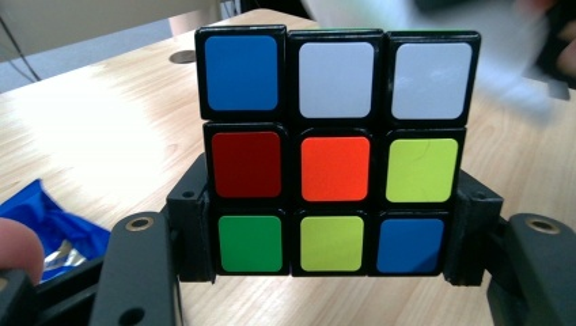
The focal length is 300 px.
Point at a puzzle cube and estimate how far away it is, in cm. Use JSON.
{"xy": [336, 148], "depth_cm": 7.1}
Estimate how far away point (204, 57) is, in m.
0.067
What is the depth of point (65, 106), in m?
0.337
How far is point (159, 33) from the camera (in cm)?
216.9
